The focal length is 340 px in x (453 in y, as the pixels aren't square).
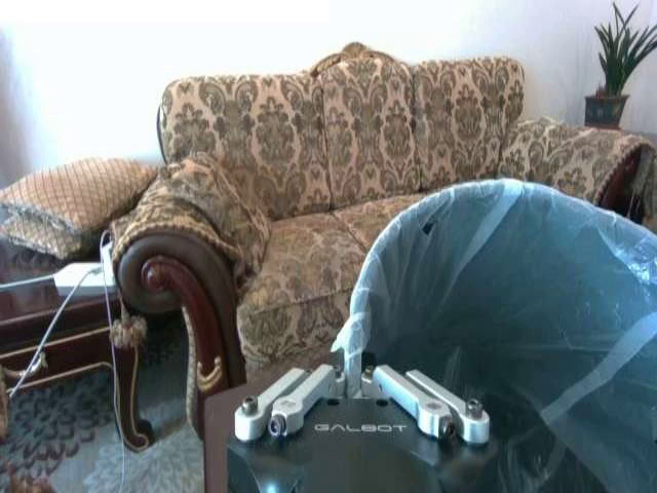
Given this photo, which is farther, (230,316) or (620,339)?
(230,316)

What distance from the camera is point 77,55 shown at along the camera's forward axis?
1.55 m

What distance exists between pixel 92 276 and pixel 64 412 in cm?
69.0

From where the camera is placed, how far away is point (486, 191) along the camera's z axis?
22.8 centimetres

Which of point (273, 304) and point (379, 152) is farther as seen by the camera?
point (379, 152)

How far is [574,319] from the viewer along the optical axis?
0.785ft

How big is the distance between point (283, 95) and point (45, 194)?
1.00 meters

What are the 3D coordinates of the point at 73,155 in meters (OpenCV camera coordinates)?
(-1.277, -0.336, 1.634)

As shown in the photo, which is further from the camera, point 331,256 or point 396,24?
point 396,24

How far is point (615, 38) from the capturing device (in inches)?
94.71

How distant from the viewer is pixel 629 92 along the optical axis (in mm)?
2823

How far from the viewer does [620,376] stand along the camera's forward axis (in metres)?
0.23

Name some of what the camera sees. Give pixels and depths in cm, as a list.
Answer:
- trash bin (513, 339): 26.7 cm
- patterned sofa (339, 164): 175.0 cm
- cushion (72, 195): 124.3 cm
- potted plant (621, 62): 235.1 cm

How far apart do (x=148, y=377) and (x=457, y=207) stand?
1.65 metres

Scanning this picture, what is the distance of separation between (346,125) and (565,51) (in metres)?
1.94

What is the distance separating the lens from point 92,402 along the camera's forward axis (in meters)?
1.46

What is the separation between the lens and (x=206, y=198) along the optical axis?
1157 millimetres

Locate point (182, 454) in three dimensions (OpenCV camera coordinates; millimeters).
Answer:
(-563, 582, 1237)
